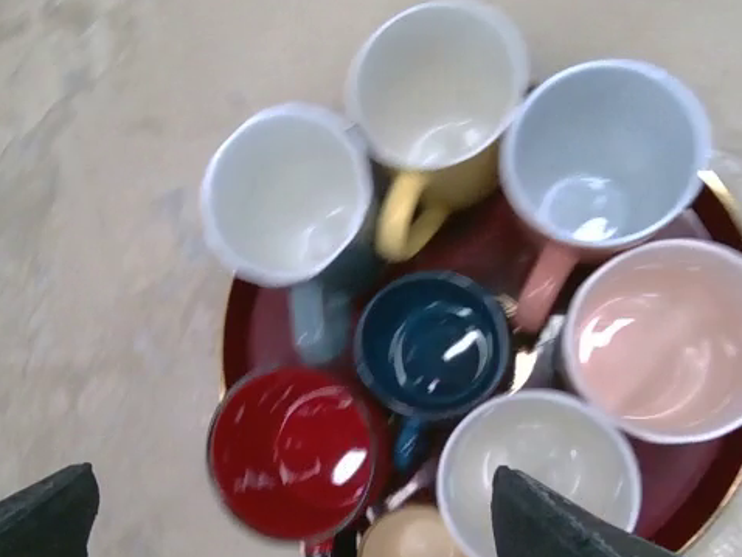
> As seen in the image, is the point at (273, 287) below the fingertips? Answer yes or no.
No.
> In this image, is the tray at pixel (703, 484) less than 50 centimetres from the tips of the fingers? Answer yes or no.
Yes.
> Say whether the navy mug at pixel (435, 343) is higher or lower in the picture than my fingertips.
Higher.
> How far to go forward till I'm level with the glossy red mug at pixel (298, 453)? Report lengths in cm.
11.8 centimetres.
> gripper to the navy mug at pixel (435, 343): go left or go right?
Right.
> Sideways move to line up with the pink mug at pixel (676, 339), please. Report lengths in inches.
6.5 inches to the right.
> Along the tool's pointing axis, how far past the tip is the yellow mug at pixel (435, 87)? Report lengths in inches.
9.3 inches.
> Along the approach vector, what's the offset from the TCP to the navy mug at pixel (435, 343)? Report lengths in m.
0.175 metres.
